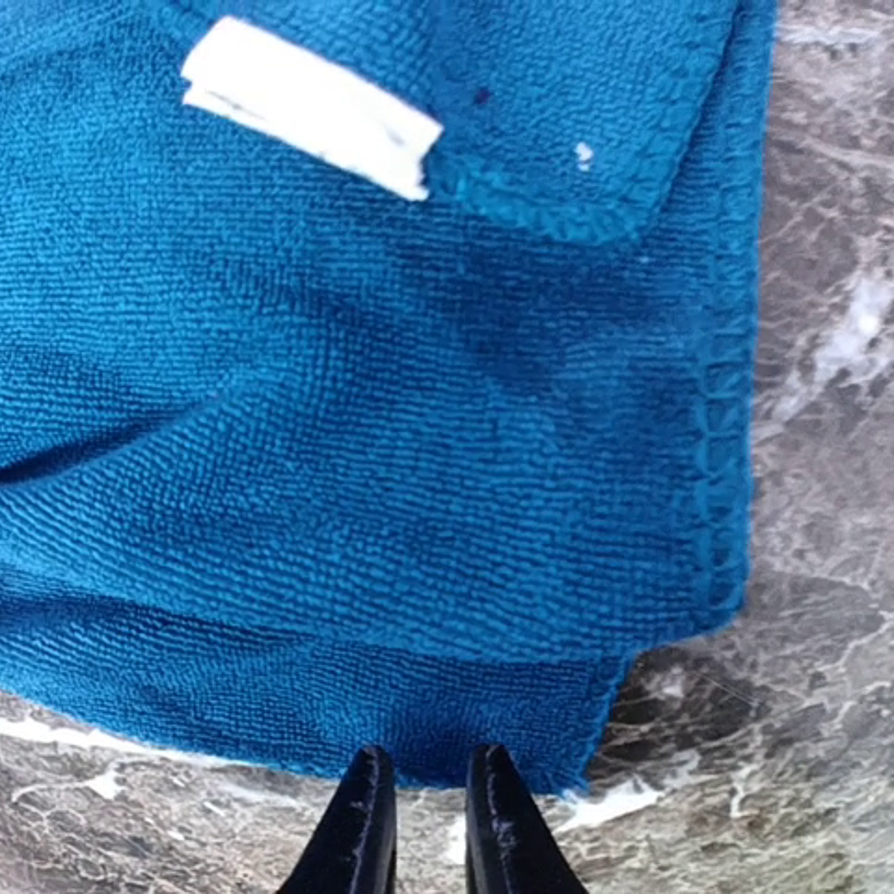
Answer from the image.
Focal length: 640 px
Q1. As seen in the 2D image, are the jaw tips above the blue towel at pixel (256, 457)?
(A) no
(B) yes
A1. (A)

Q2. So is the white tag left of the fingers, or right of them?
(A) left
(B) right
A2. (A)

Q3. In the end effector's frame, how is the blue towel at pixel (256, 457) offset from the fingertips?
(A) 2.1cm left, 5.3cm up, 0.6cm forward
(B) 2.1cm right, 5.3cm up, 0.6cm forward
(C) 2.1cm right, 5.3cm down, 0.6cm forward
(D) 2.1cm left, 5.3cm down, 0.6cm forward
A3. (A)

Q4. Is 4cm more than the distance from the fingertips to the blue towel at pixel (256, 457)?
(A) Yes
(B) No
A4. (B)

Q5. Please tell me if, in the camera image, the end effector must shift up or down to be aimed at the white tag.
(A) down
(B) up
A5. (B)

